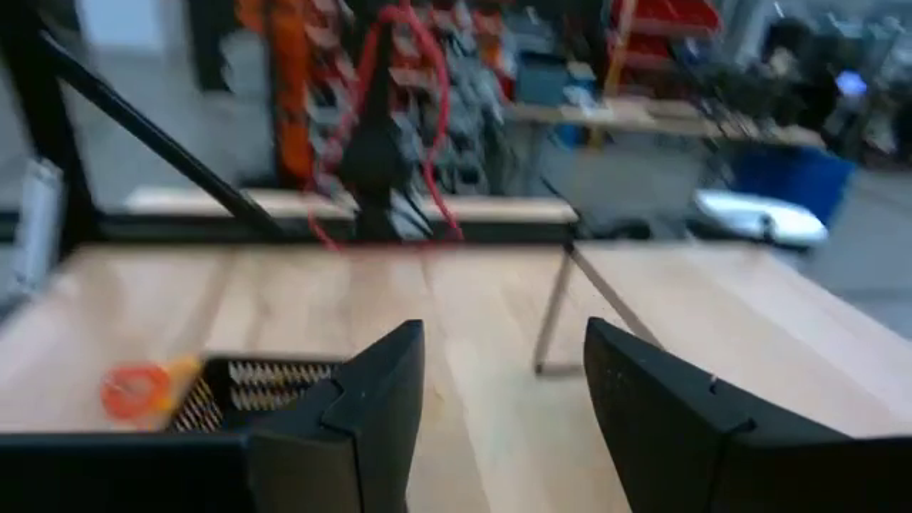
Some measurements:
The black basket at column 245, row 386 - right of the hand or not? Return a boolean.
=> false
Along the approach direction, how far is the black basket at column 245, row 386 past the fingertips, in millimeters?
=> 217 mm
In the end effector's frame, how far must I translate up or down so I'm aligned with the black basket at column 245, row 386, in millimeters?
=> 173 mm down
